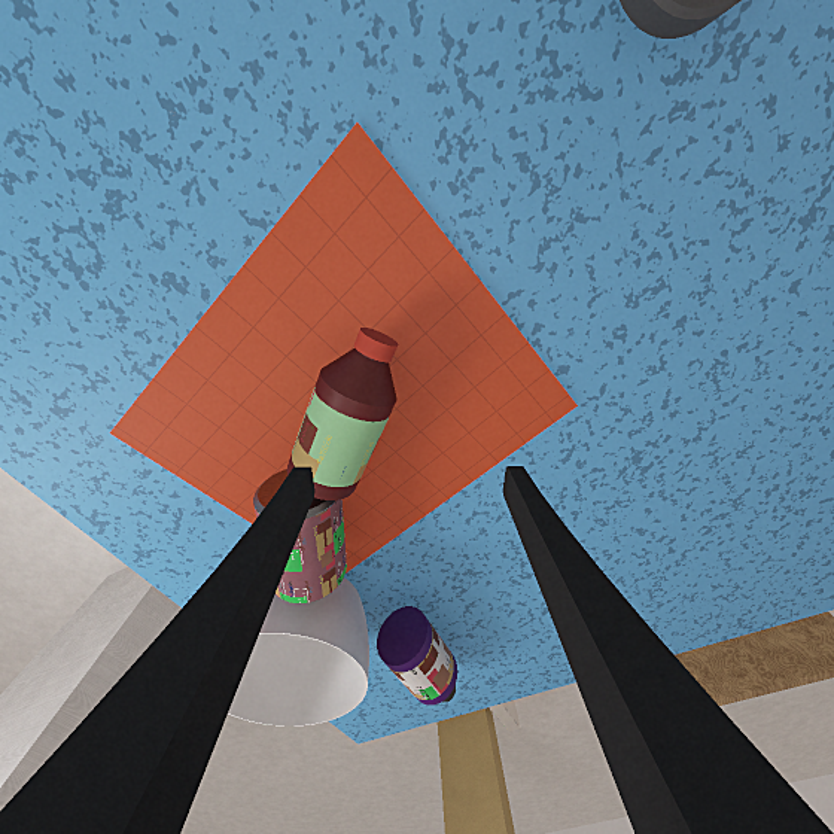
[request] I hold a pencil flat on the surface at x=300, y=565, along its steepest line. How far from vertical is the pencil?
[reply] Roughly 82°.
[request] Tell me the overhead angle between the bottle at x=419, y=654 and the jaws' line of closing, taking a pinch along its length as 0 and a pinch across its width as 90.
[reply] Roughly 65°.
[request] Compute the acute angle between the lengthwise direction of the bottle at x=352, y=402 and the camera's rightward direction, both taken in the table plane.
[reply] Roughly 65°.
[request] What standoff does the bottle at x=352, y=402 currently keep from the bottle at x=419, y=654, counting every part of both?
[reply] Roughly 220mm.
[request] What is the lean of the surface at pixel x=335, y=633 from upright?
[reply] Roughly 2°.
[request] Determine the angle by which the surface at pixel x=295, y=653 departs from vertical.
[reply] Roughly 18°.
